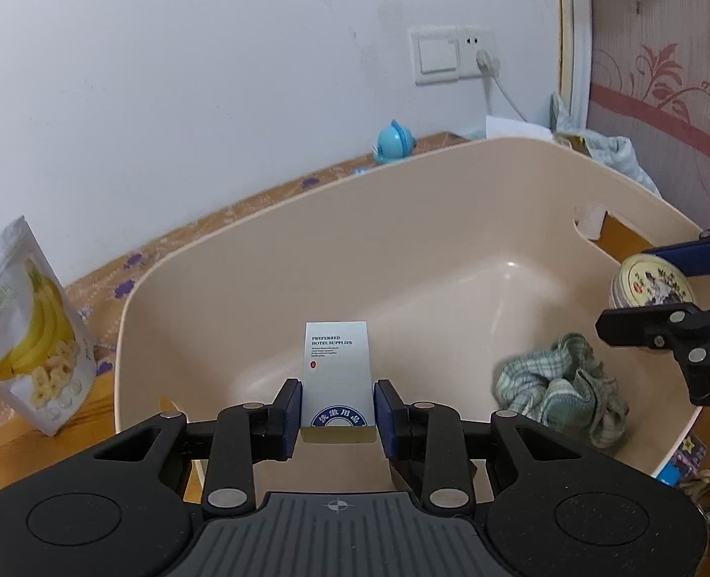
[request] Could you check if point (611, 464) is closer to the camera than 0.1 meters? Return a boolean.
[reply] true
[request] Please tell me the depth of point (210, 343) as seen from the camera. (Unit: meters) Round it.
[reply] ~0.22 meters
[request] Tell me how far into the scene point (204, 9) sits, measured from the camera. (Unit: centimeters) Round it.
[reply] ~31 centimeters
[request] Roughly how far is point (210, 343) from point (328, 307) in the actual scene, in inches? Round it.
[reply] ~3 inches
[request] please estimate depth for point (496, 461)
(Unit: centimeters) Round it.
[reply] ~8 centimeters
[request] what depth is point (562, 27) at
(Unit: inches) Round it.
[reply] ~21 inches
